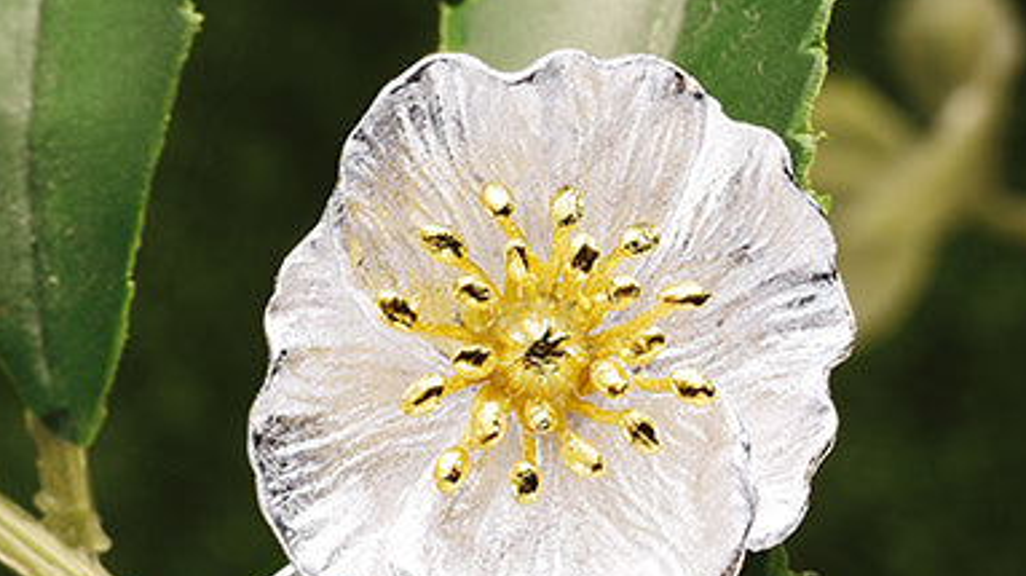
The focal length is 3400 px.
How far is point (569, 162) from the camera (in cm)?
11.7
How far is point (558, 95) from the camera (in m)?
0.116
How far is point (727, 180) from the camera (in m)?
0.115
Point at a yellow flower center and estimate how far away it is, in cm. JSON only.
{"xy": [547, 344], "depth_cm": 11.8}
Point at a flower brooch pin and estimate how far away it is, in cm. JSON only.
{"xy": [405, 480], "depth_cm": 11.9}
